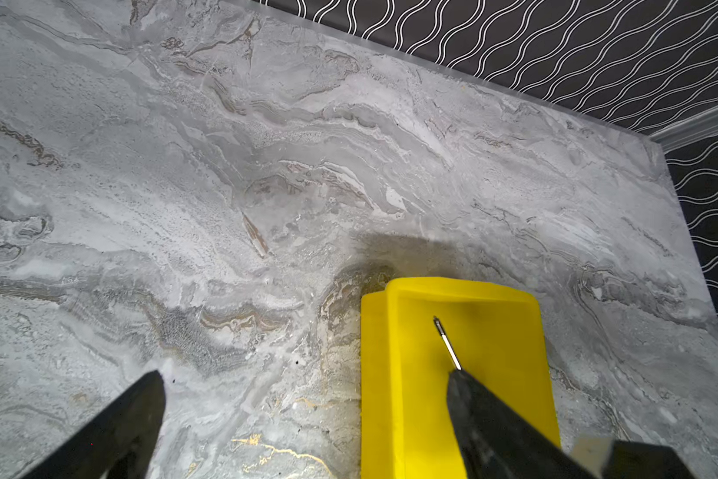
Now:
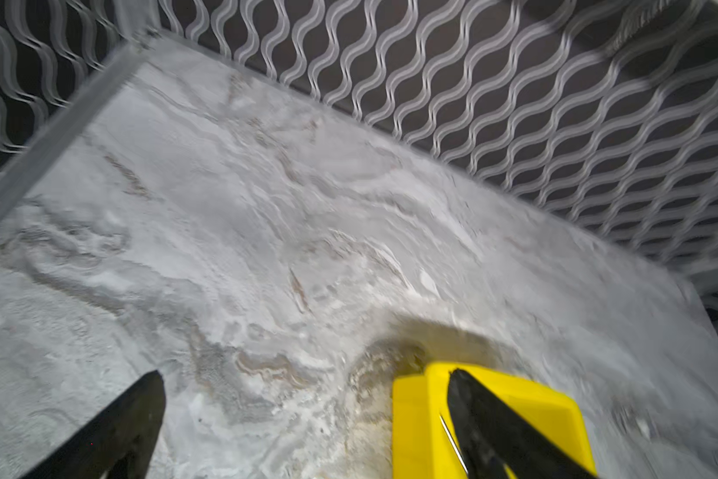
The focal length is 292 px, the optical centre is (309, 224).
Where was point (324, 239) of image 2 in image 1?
[277, 174]
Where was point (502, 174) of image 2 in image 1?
[473, 57]
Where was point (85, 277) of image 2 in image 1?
[11, 271]
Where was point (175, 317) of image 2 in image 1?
[125, 291]
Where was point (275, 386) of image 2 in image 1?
[245, 334]
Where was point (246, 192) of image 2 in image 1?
[177, 136]
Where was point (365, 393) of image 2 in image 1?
[336, 320]
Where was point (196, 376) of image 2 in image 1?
[161, 343]
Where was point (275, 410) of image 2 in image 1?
[248, 355]
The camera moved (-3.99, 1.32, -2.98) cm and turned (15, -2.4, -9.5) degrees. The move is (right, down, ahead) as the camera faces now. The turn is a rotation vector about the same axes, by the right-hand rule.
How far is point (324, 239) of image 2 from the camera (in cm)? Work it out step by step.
Match in image 1: (277, 174)
Lens distortion: small
Corrected for the turn = (277, 174) rotated by (-15, 2.4, 9.5) degrees = (292, 247)
Parallax in x = 292 − 324 = -32 px
Pixels from centre = 292 − 309 = -17 px
Depth = (focal length × move right − pixels from centre × move ahead) ÷ parallax = (292 × (-3.99) − (-17) × (-2.98)) ÷ (-32) = (-1165.08 − 50.66) ÷ (-32) = -1215.74 ÷ (-32) = 38.0 cm
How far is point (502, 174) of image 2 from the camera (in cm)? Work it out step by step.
Match in image 1: (473, 57)
Lens distortion: small, but non-square pixels can throw off triangulation
Estimated depth ≈ 55.8 cm
